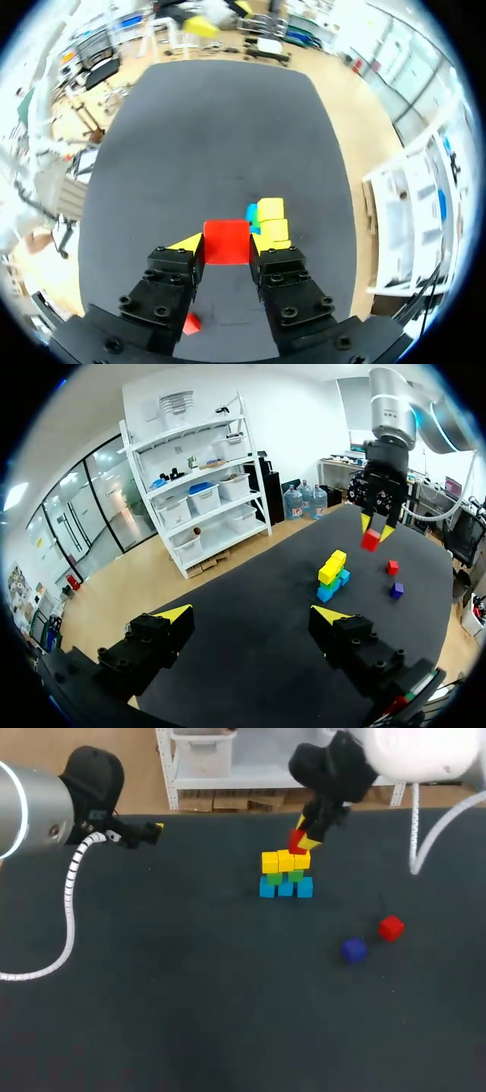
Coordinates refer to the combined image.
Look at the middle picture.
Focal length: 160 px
Relative to the camera, pixel (236, 640) sits at a depth of 0.322 meters.
Looking at pixel (293, 428) and pixel (117, 558), the one further back is pixel (117, 558).
The camera sees pixel (376, 583) at a depth of 0.338 meters.
